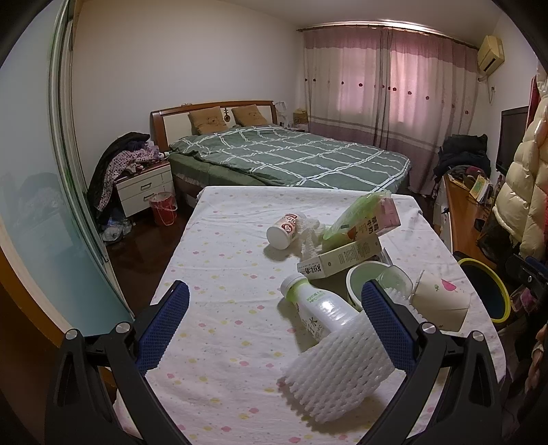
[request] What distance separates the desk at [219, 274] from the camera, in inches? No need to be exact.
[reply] 13 in.
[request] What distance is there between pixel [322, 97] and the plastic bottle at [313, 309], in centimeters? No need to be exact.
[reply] It's about 365 cm.
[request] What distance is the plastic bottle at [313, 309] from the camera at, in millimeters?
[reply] About 226 mm from the camera.
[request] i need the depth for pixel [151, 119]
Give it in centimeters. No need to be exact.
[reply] It's about 181 cm away.
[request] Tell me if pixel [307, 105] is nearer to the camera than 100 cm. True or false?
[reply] False.
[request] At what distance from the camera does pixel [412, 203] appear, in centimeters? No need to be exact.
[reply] About 53 cm from the camera.
